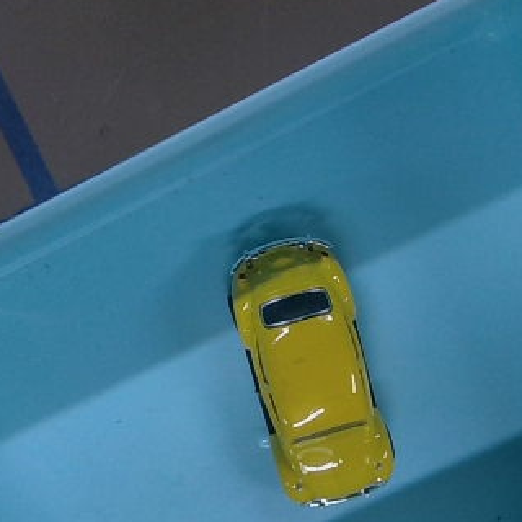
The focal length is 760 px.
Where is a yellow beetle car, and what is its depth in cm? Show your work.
Position in the image: (291, 292)
Opposite edges: (274, 242), (348, 497)
Size in the image = √((348 - 274)² + (497 - 242)²) = 266 px
Actual size ≈ 10.0 cm
Depth = focal length · actual size / size in the image = 760 · 10.0 / 266 = 28.6 cm
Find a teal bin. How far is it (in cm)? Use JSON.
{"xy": [15, 429], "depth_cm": 31.5}
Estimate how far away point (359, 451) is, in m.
0.28
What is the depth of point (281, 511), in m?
0.33
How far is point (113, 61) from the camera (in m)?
0.29
